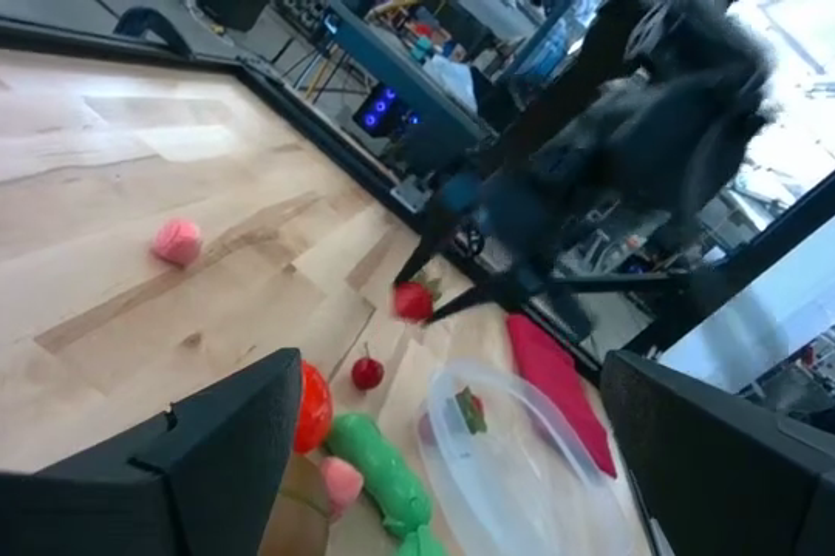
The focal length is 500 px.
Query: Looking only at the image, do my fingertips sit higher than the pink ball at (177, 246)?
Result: No.
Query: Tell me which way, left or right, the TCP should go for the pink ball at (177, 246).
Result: My answer: left.
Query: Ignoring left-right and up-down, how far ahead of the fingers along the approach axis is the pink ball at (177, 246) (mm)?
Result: The pink ball at (177, 246) is 254 mm ahead.
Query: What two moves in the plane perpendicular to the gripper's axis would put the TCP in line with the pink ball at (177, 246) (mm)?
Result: It's 181 mm to the left and 44 mm down in the gripper's frame.
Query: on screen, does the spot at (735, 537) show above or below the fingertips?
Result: In the picture, the spot at (735, 537) is below the fingertips.
